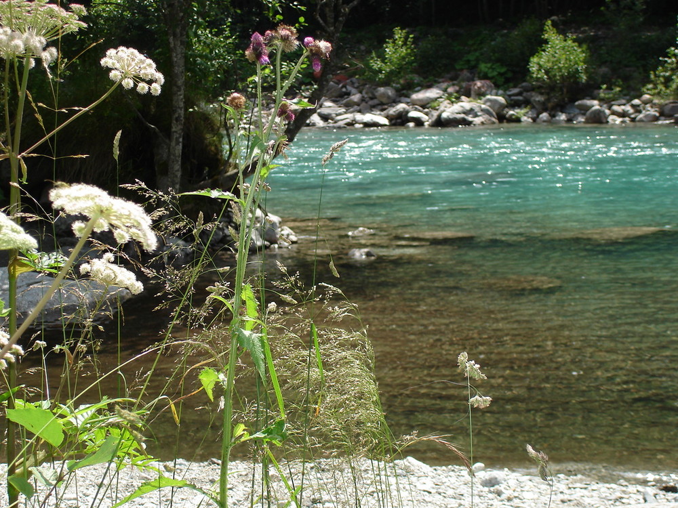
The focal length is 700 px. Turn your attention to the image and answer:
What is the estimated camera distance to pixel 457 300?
17.7 ft

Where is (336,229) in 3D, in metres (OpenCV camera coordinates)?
(-0.03, -0.30, 8.37)

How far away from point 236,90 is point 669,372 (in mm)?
5058

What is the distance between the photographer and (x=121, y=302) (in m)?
5.19

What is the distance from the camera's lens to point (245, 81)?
7.54 metres

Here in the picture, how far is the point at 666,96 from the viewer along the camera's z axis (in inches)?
821

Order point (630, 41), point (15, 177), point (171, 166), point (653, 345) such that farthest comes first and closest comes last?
point (630, 41) → point (171, 166) → point (653, 345) → point (15, 177)

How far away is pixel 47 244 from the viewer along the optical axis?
602cm

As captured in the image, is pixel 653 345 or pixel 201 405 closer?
pixel 201 405

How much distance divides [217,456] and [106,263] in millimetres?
1932

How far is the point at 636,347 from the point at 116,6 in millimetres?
5772

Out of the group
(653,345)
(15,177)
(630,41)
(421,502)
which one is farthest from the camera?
(630,41)

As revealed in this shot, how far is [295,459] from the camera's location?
7.25ft

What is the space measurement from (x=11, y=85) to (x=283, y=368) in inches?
218

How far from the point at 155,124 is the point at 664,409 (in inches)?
211

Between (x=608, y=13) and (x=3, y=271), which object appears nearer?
(x=3, y=271)

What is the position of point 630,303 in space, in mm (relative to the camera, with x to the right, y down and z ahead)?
(2196, 376, 5289)

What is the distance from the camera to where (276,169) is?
13.8 m

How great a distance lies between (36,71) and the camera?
21.9 ft

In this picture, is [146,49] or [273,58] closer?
[146,49]

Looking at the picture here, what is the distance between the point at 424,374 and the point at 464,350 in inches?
19.7

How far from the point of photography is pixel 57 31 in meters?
1.90

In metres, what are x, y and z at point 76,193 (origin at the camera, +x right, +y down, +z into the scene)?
(-0.37, -0.08, 0.98)
